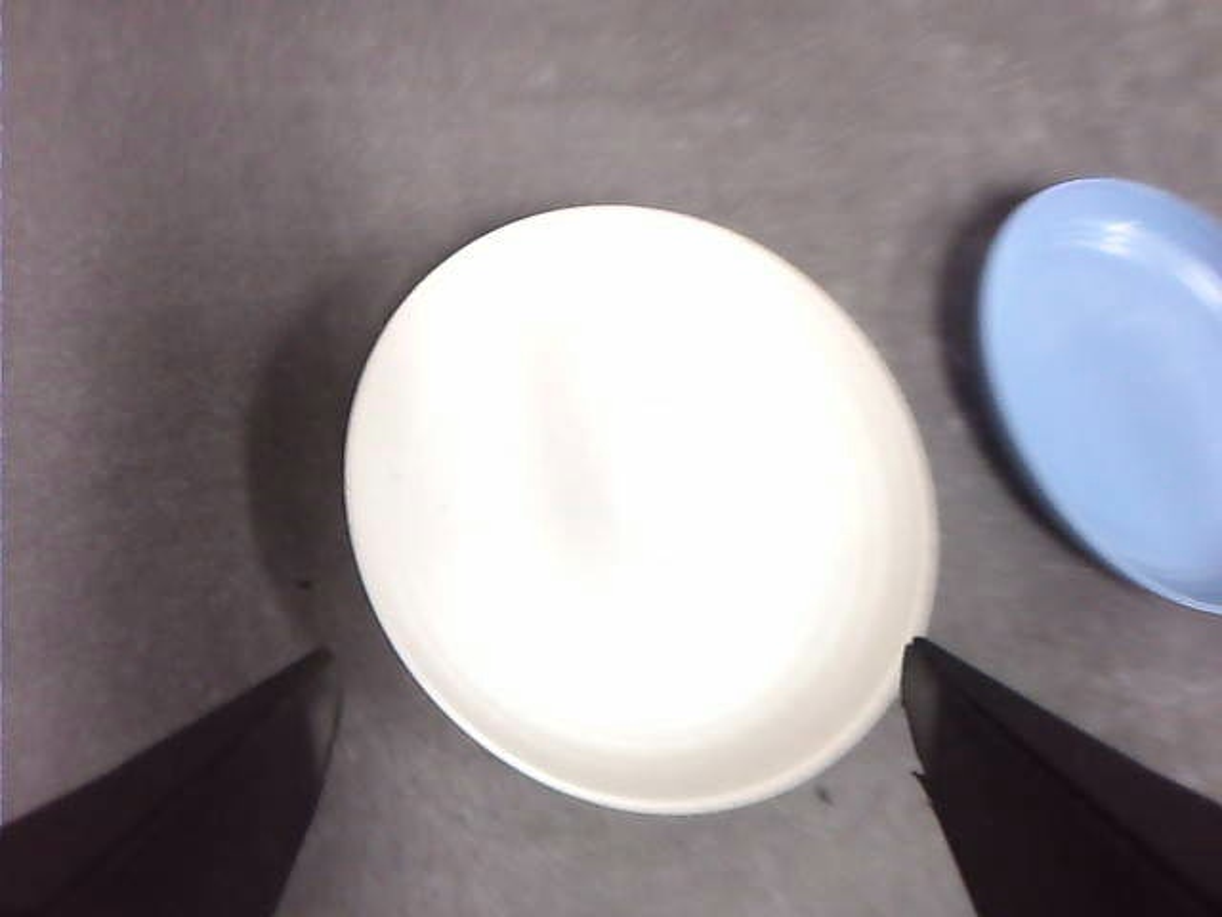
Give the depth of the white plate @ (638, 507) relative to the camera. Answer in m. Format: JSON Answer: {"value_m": 0.307}
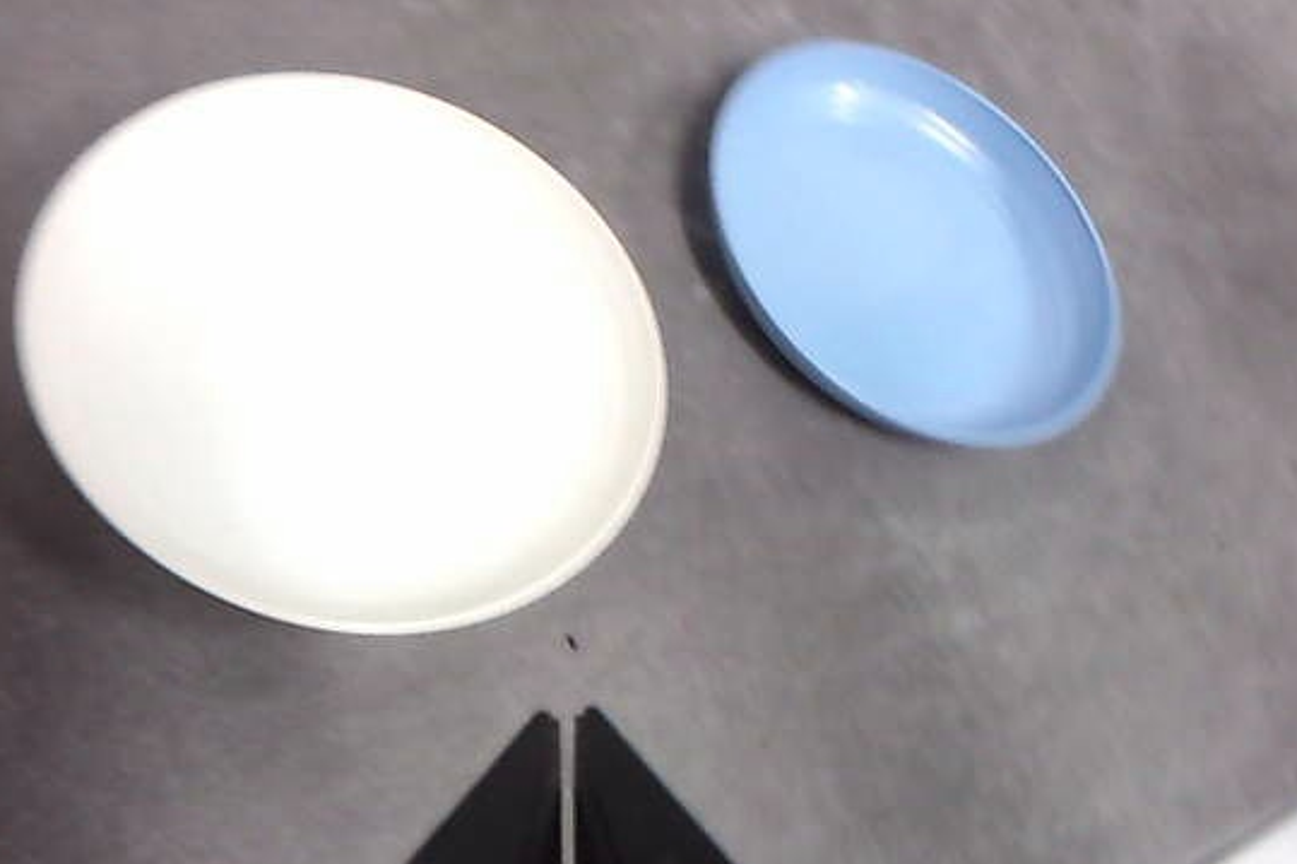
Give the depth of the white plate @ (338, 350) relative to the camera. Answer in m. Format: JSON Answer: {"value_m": 0.367}
